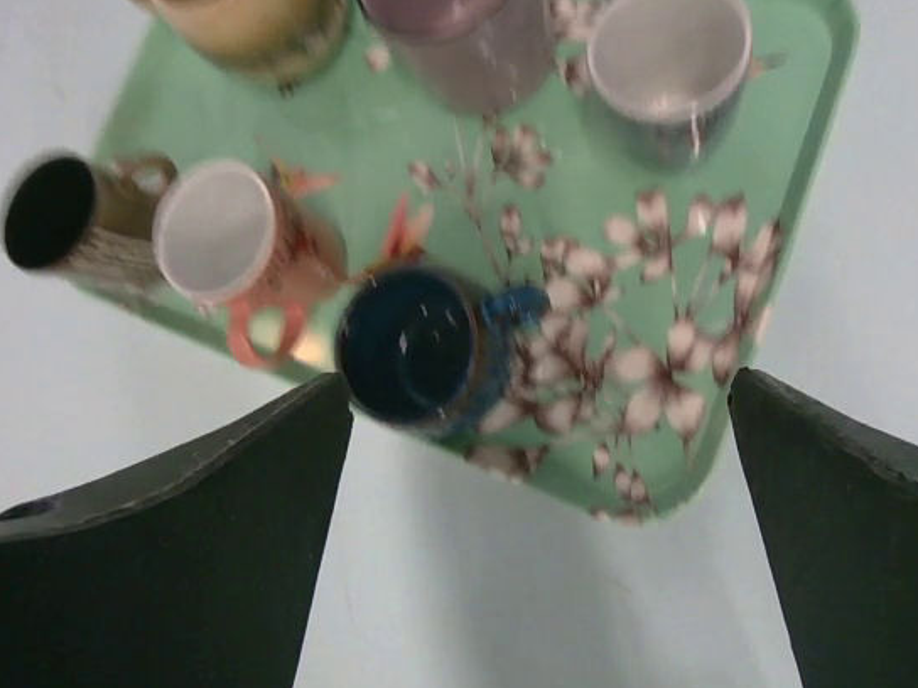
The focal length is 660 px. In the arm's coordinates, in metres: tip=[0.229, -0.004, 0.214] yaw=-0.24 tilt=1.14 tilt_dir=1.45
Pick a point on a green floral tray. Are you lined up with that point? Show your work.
Green floral tray: at (655, 263)
Spot straight below the gripper: (645, 433)
Gap right in the image ≈ 0.009 m
Gap up in the image ≈ 0.088 m
Image right, in the arm's axes = (cos(yaw), sin(yaw)) = (cos(-0.24), sin(-0.24)) = (0.971, -0.238)
Image up, in the arm's axes = (-sin(yaw), cos(yaw)) = (0.238, 0.971)
Move = gap right * image right + gap up * image up = 0.009 * (0.971, -0.238) + 0.088 * (0.238, 0.971) = (0.030, 0.083) m
New position = tip + move = (0.229, -0.004) + (0.030, 0.083) = (0.259, 0.079) m
Length of the move = sqrt(0.030^2 + 0.083^2) = 0.088 m
Lined up (within 0.02 m)? 0.088 >= 0.02, so no
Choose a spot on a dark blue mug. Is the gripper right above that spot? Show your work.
Dark blue mug: at (426, 339)
Spot straight below the gripper: (645, 433)
Gap right in the image ≈ -0.119 m
Gap up in the image ≈ 0.053 m
Image right, in the arm's axes = (cos(yaw), sin(yaw)) = (cos(-0.24), sin(-0.24)) = (0.971, -0.238)
Image up, in the arm's axes = (-sin(yaw), cos(yaw)) = (0.238, 0.971)
Move = gap right * image right + gap up * image up = -0.119 * (0.971, -0.238) + 0.053 * (0.238, 0.971) = (-0.103, 0.080) m
New position = tip + move = (0.229, -0.004) + (-0.103, 0.080) = (0.126, 0.076) m
Length of the move = sqrt((-0.103)^2 + 0.080^2) = 0.130 m
Lined up (within 0.02 m)? 0.130 >= 0.02, so no
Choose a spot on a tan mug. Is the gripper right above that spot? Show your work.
Tan mug: at (73, 215)
Spot straight below the gripper: (645, 433)
Gap right in the image ≈ -0.313 m
Gap up in the image ≈ 0.124 m
Image right, in the arm's axes = (cos(yaw), sin(yaw)) = (cos(-0.24), sin(-0.24)) = (0.971, -0.238)
Image up, in the arm's axes = (-sin(yaw), cos(yaw)) = (0.238, 0.971)
Move = gap right * image right + gap up * image up = -0.313 * (0.971, -0.238) + 0.124 * (0.238, 0.971) = (-0.274, 0.195) m
New position = tip + move = (0.229, -0.004) + (-0.274, 0.195) = (-0.045, 0.191) m
Length of the move = sqrt((-0.274)^2 + 0.195^2) = 0.336 m
Lined up (within 0.02 m)? 0.336 >= 0.02, so no
